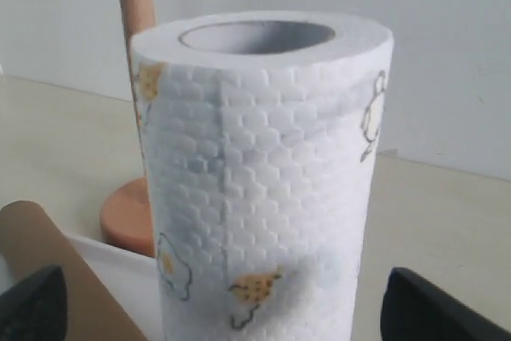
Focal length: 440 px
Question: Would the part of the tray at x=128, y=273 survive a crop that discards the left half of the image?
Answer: no

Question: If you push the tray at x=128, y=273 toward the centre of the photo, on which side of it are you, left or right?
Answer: left

